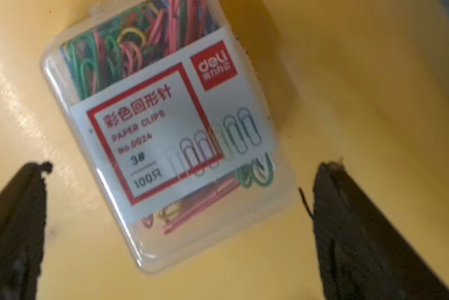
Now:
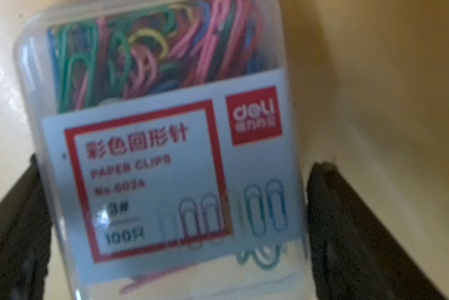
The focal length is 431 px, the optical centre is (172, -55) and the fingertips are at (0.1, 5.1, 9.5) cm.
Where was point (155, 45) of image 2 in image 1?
[136, 38]
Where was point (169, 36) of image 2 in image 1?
[144, 29]
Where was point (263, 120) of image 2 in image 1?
[221, 67]
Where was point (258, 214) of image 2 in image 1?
[238, 137]
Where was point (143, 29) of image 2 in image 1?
[125, 29]
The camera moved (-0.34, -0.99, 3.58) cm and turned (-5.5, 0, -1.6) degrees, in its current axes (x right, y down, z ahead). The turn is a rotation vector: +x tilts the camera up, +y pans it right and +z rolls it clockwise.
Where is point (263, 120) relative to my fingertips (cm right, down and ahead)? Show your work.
Match in image 1: (221, 67)
Lens distortion: small
Corrected for the turn = (221, 67) rotated by (5.5, 0, 1.6) degrees = (217, 25)
Disparity in y = 25 - 120 = -95 px
Pixels from centre = 25 - (-55) = 80 px
Depth = (focal length * move down - pixels from centre * move ahead) / disparity = (431 * (-0.99) - 80 * 3.58) / (-95) = (-426.69 - 286.4) / (-95) = -713.09 / (-95) = 7.5 cm
Right of the camera = (x - centre x) * depth / focal length = (263 - 172) * 7.5 / 431 = 1.6 cm
Down from the camera = (y - centre y) * depth / focal length = (120 - (-55)) * 7.5 / 431 = 3.0 cm
Offset = (right, down, depth) - fingertips = (1.6, 3.0, 7.5) - (0.1, 5.1, 9.5) = (1.5, -2.1, -2.0) cm
Would the fingertips close on that exact spot? no
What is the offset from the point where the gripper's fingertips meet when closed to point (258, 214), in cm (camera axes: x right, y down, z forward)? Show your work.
Match in image 1: (238, 137)
Lens distortion: small
Corrected for the turn = (238, 137) rotated by (5.5, 0, 1.6) degrees = (231, 91)
Disparity in y = 91 - 214 = -123 px
Pixels from centre = 91 - (-55) = 146 px
Depth = (focal length * move down - pixels from centre * move ahead) / disparity = (431 * (-0.99) - 146 * 3.58) / (-123) = (-426.69 - 522.68) / (-123) = -949.37 / (-123) = 7.7 cm
Right of the camera: about 1.5 cm
Down from the camera: about 4.5 cm
Offset = (right, down, depth) - fingertips = (1.5, 4.5, 7.7) - (0.1, 5.1, 9.5) = (1.4, -0.6, -1.8) cm
Would the fingertips close on that exact spot? maybe
